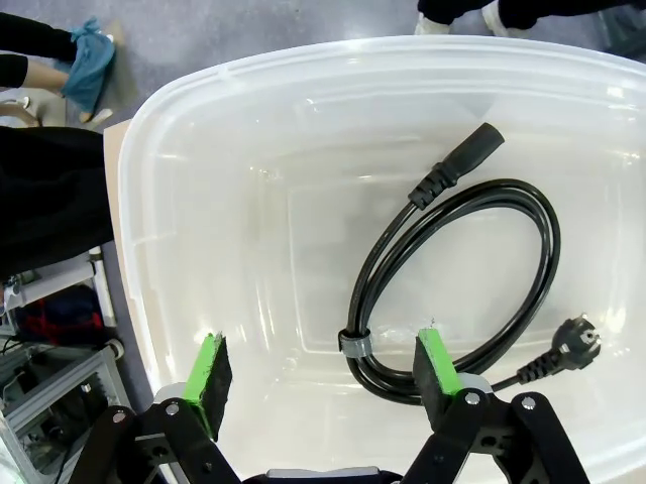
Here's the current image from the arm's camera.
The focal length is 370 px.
3D distance between the power plug at (577,345) and pixel (350,180)	18.4 cm
3D distance between pixel (415,428) and pixel (147,239)	18.6 cm
3D distance between pixel (196,382) and pixel (250,148)	14.2 cm
3D distance between pixel (107,156) and pixel (584,234)	36.9 cm
pixel (350,180) depth (from camera)	22.5 cm
deeper object, the power plug at (577,345) vs pixel (147,239)	the power plug at (577,345)
